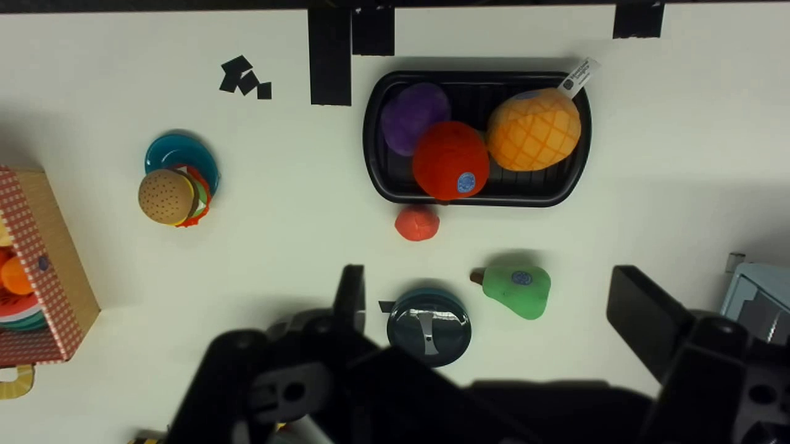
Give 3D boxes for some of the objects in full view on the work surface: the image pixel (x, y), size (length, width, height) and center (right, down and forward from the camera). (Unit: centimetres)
green pear plush toy: [524, 290]; [8.8, 5.8, 6.1]; [14.5, 7.1, 56.7] cm

